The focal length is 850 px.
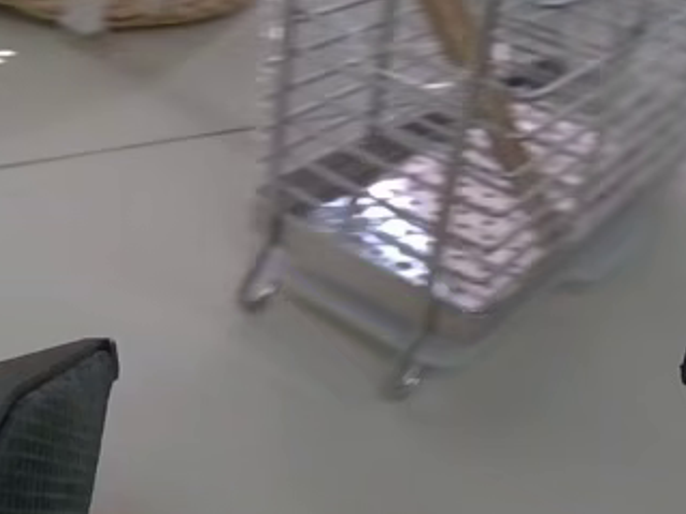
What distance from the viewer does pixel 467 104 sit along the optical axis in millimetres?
187

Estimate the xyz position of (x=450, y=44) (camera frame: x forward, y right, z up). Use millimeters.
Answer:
(223, 28, 55)

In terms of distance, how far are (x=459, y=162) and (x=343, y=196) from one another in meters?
0.08

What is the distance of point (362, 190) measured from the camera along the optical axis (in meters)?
0.26

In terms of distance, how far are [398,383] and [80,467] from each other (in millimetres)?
154

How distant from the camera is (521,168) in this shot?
0.25 metres

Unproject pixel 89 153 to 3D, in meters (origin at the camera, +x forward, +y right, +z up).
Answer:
(0.315, -0.094, 0.038)

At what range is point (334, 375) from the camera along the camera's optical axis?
0.773 ft

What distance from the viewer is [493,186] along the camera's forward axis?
258 mm

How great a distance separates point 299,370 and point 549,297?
93mm

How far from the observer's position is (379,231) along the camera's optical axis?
0.25 meters

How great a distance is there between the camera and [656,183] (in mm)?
347

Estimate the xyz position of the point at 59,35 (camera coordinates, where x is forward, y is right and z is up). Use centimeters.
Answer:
(40.2, -13.3, 10.4)

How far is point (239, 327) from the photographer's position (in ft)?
0.81

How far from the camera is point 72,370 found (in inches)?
3.46

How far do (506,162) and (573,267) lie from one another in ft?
0.22

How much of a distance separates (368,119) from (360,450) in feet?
0.41

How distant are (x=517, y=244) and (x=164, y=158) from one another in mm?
136
